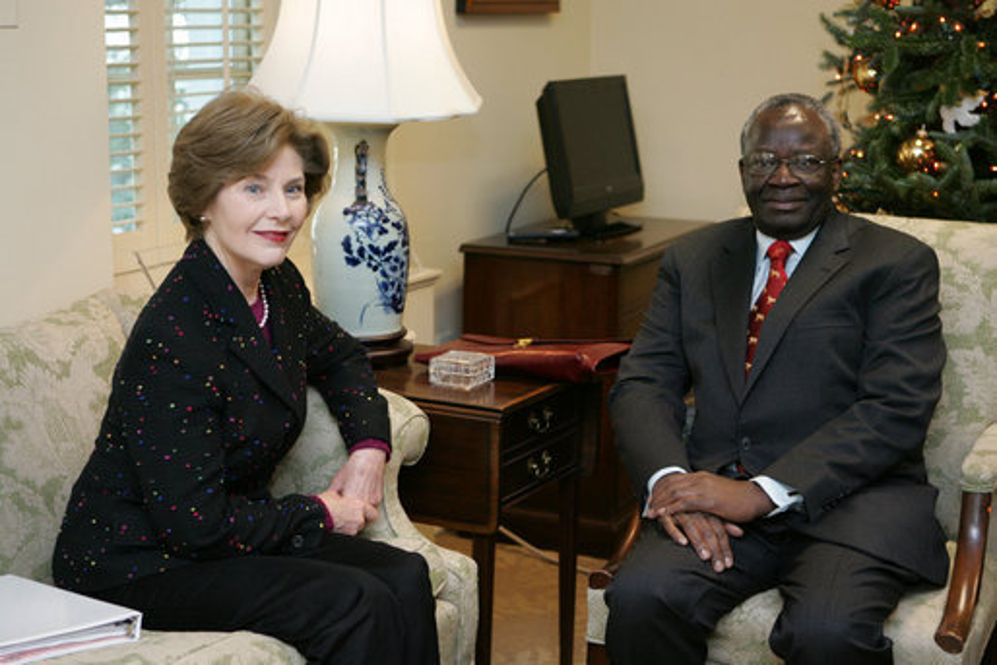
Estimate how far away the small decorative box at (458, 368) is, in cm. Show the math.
Endpoints: (428, 368), (495, 373)
Actual size ≈ 13.8 cm
Apparent size = √((495 − 428)² + (373 − 368)²) = 67 px
Focal length ≈ 1330 px
Distance = focal length × actual size ÷ apparent size = 1330 × 13.8 ÷ 67 = 273.9 cm
